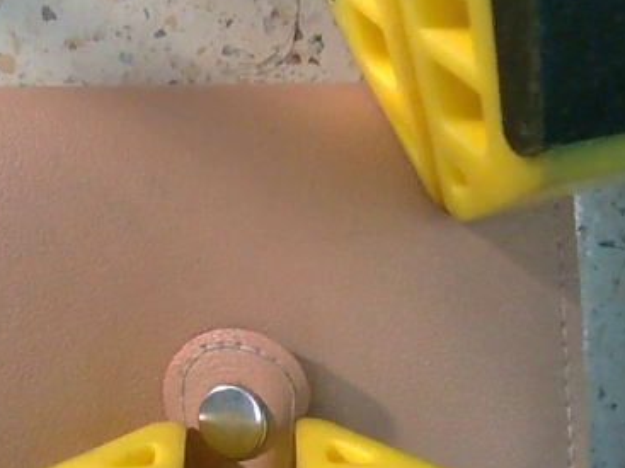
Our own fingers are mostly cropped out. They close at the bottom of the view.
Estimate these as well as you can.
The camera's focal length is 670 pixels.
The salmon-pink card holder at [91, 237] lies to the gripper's left.
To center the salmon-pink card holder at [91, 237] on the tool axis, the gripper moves 2.1 cm to the left and 2.6 cm up.
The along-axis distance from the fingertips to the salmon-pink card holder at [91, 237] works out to 1.6 cm.
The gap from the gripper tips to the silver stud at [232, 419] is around 0.8 cm.
